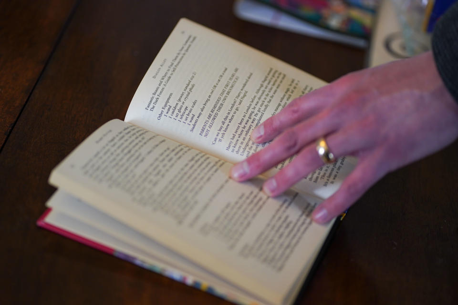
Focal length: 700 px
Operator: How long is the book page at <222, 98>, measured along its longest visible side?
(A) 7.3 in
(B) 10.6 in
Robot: A
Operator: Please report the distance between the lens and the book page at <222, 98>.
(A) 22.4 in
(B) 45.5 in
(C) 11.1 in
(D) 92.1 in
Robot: A
